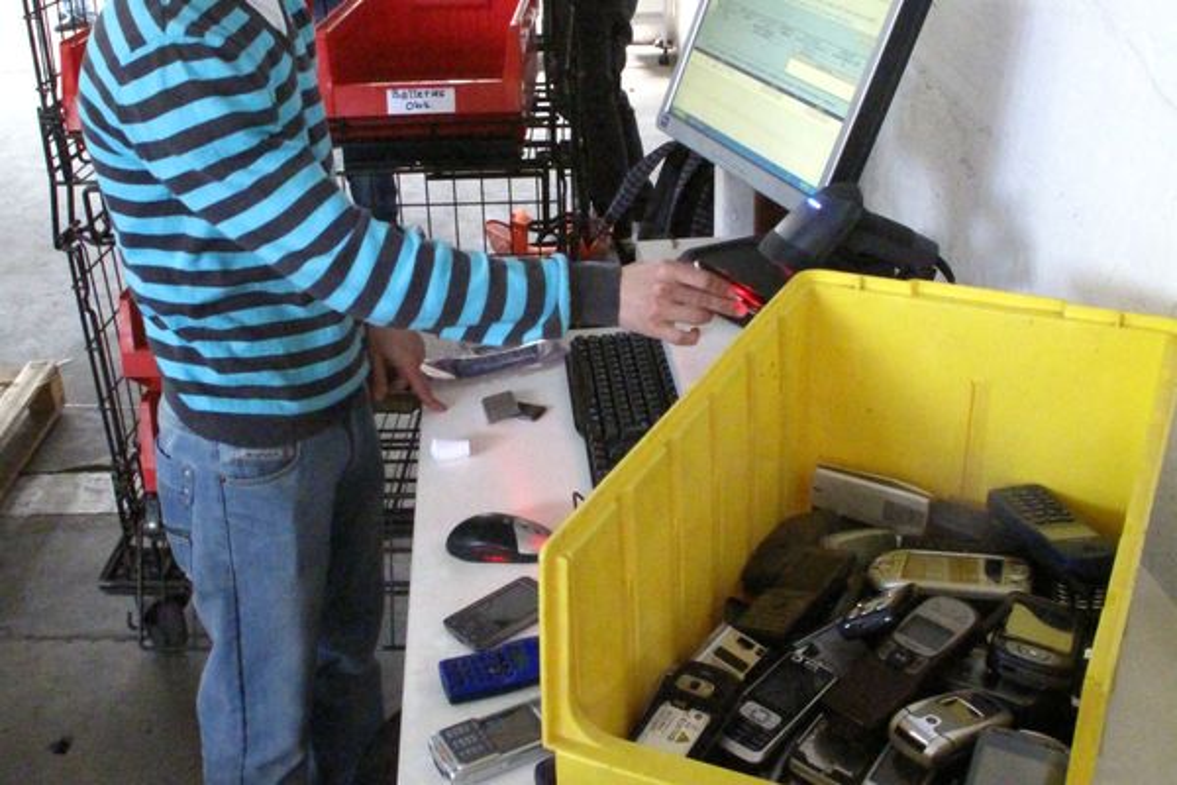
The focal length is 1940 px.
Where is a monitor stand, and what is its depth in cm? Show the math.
Pixel: (740, 267)
Endpoints: (693, 248), (783, 285)
Span in pixels = √((783 − 693)² + (285 − 248)²) = 97 px
Real span ≈ 9.9 cm
Depth = focal length × real span ÷ span in pixels = 1940 × 9.9 ÷ 97 = 198.0 cm
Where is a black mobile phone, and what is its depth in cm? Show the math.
Pixel: (901, 662)
Endpoints: (842, 717), (966, 603)
Span in pixels = √((966 − 842)² + (717 − 603)²) = 168 px
Real span ≈ 12.3 cm
Depth = focal length × real span ÷ span in pixels = 1940 × 12.3 ÷ 168 = 142.0 cm
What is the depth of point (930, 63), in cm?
205.4
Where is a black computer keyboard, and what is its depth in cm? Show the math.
Pixel: (616, 393)
Endpoints: (599, 481), (626, 334)
Span in pixels = √((626 − 599)² + (481 − 334)²) = 149 px
Real span ≈ 15.2 cm
Depth = focal length × real span ÷ span in pixels = 1940 × 15.2 ÷ 149 = 197.9 cm
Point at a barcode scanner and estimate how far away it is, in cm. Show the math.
Pixel: (850, 240)
Endpoints: (773, 228), (950, 269)
Span in pixels = √((950 − 773)² + (269 − 228)²) = 182 px
Real span ≈ 16.6 cm
Depth = focal length × real span ÷ span in pixels = 1940 × 16.6 ÷ 182 = 176.9 cm
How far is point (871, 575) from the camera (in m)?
1.53
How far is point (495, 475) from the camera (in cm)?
189.5
